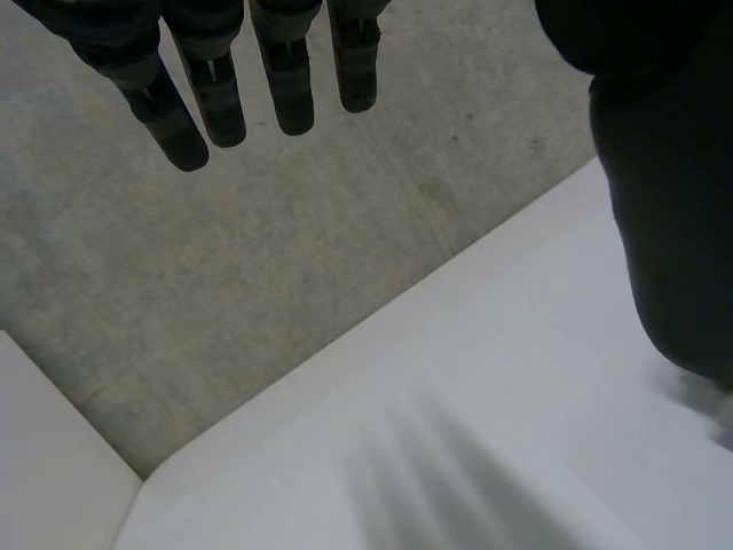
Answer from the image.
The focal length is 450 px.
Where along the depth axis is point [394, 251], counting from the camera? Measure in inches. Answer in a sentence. The depth of point [394, 251] is 27.0 inches.
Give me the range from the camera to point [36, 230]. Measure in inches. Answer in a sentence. The distance between the camera and point [36, 230] comes out to 22.8 inches.
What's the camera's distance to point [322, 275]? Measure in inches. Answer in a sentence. The depth of point [322, 275] is 26.2 inches.
